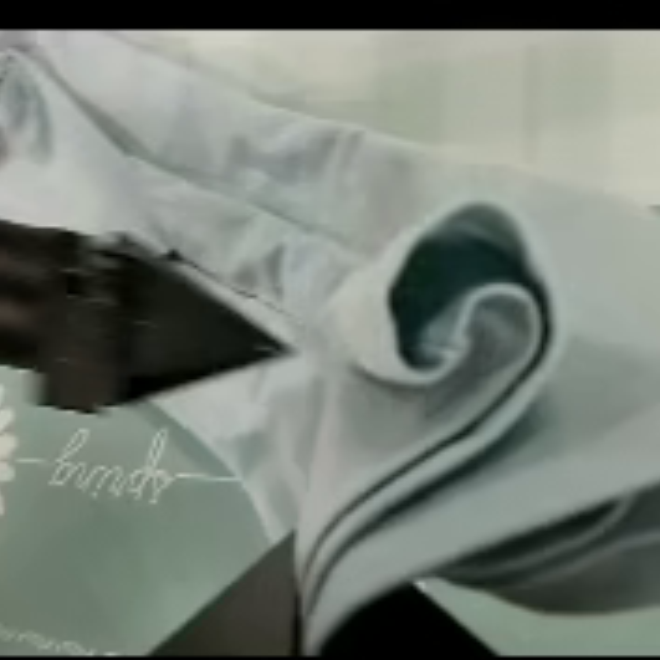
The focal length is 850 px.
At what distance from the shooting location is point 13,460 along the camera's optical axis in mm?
558

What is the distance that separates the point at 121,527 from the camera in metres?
0.50

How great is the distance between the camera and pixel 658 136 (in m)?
0.38

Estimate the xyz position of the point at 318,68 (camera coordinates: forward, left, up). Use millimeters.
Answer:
(469, 6, 139)

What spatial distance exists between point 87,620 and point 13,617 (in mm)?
67

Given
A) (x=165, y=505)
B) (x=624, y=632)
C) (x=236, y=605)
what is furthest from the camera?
(x=165, y=505)

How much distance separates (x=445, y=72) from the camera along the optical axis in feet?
1.41

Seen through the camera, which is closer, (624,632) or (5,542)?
(624,632)

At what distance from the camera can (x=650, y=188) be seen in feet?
1.23

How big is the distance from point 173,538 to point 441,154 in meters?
0.26

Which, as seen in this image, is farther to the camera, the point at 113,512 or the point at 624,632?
the point at 113,512

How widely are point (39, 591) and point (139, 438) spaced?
0.415 ft

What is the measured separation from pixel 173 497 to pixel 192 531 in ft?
0.08

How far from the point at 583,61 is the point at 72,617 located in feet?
1.37

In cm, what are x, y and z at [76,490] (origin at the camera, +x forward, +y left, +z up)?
(52.5, 15.9, -10.0)

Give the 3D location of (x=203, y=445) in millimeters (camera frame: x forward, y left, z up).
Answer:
(478, 72, -65)

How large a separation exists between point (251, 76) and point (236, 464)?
21.8 cm

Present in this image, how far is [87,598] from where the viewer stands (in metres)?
0.51

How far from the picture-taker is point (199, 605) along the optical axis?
0.47m

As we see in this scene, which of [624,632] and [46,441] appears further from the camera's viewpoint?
[46,441]

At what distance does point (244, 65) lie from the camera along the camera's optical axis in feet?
1.62

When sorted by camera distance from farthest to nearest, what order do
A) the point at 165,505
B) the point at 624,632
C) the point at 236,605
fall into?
the point at 165,505 → the point at 624,632 → the point at 236,605

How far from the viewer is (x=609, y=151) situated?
38.6cm
